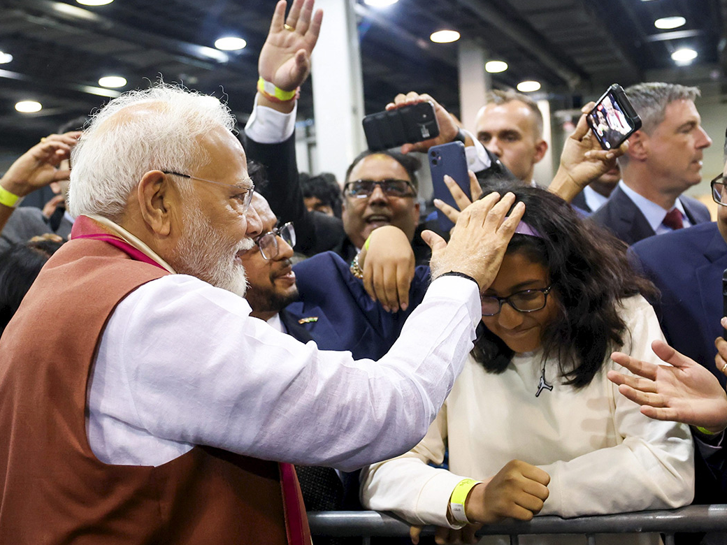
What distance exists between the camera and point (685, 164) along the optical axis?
3031mm

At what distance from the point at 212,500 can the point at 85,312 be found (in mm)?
317

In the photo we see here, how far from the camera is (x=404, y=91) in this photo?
978 cm

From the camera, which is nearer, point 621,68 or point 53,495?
point 53,495

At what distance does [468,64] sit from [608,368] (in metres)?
8.01

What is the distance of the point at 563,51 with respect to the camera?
9150 mm

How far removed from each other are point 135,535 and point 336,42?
220 inches

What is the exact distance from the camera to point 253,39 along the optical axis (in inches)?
306

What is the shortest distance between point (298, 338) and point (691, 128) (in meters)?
1.98

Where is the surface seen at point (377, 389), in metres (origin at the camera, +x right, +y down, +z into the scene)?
(0.02, 0.17, 1.12)

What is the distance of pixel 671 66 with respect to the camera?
9.99m

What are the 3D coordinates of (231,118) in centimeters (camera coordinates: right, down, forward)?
(-24, -28, 144)

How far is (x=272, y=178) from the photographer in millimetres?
2464

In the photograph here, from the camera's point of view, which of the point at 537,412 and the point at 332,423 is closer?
the point at 332,423

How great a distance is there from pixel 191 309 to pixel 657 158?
2.45 meters

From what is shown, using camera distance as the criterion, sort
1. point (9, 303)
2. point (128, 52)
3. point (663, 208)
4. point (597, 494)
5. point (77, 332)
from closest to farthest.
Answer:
point (77, 332), point (597, 494), point (9, 303), point (663, 208), point (128, 52)

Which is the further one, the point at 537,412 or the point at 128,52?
the point at 128,52

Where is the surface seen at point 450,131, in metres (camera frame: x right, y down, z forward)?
(0.25, -0.40, 2.25)

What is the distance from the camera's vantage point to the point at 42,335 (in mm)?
1074

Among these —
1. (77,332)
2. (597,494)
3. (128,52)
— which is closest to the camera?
(77,332)

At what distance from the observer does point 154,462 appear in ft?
3.52

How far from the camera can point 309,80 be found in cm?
846

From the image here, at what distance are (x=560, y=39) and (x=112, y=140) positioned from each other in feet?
27.0
